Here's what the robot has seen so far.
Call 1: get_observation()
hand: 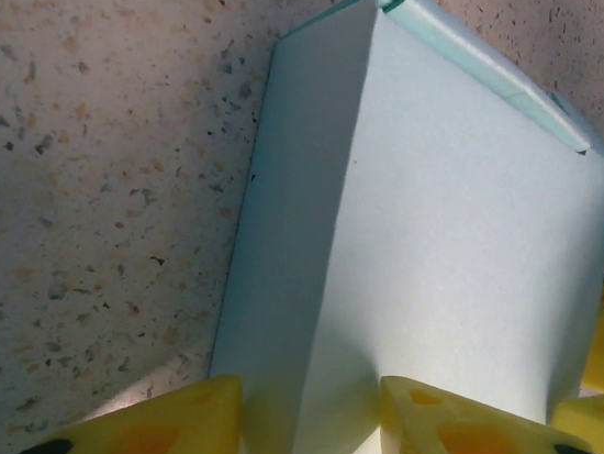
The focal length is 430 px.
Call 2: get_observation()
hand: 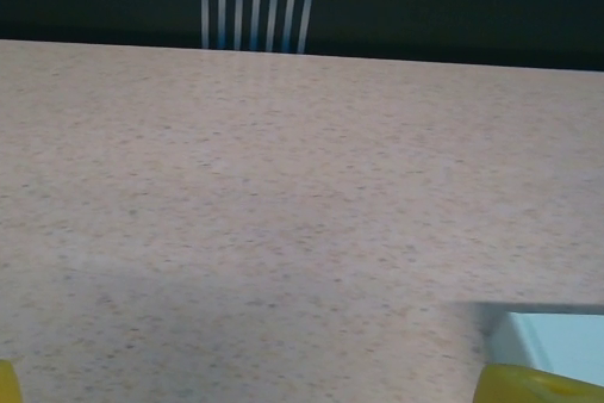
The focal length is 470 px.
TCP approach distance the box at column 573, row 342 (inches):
5.3
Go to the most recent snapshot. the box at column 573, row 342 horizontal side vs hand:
right
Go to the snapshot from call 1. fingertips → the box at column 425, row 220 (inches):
1.9
